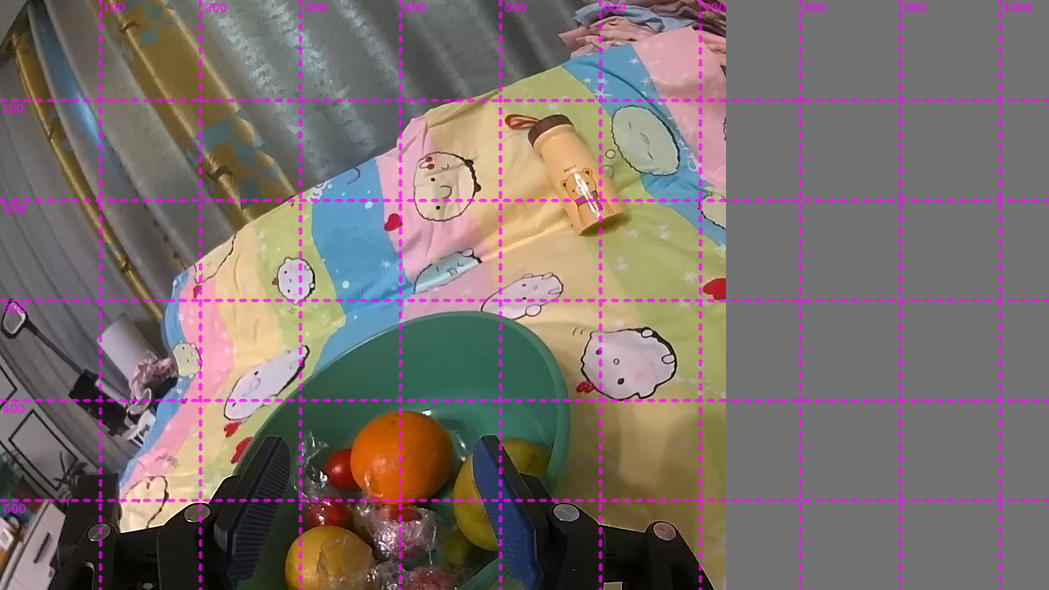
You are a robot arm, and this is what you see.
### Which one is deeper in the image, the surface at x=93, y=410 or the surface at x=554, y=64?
surface at x=93, y=410

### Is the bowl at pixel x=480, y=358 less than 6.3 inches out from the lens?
Nope.

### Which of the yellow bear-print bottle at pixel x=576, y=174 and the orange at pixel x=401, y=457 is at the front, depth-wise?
orange

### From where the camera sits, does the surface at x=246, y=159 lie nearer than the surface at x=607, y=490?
Nope.

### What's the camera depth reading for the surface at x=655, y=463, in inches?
4.8

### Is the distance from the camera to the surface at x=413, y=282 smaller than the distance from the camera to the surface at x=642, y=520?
Nope.

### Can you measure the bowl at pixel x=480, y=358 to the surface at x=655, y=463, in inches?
4.9

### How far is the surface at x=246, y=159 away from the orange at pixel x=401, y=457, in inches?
39.0

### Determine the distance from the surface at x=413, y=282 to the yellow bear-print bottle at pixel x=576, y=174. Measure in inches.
10.6

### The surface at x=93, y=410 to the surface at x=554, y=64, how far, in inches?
78.5

